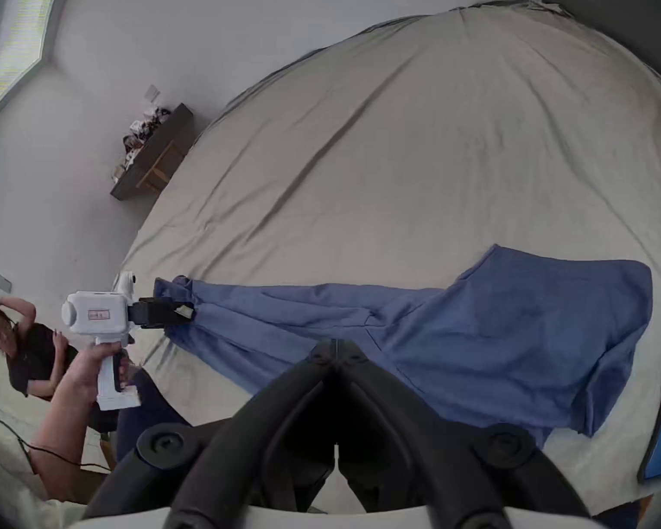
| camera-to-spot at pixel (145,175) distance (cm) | 122.6 |
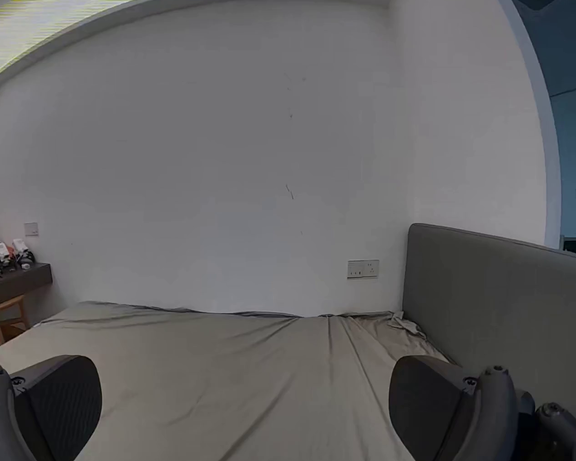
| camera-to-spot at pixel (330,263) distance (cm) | 134.2 |
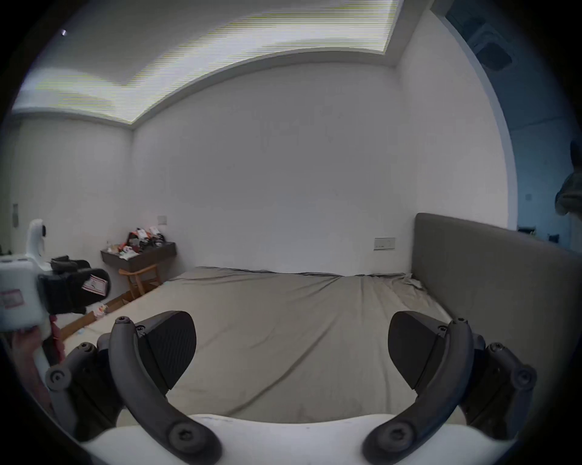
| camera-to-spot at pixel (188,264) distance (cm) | 159.9 |
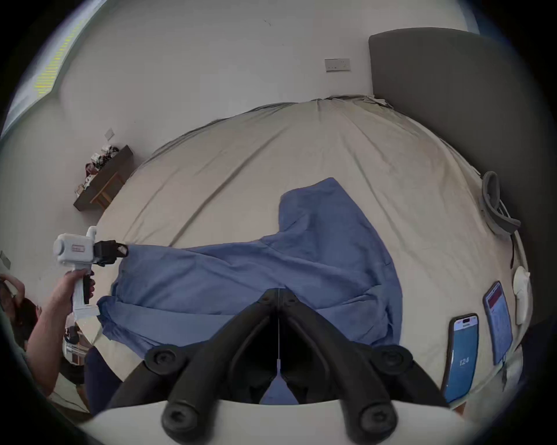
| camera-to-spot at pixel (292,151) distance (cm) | 47.4 |
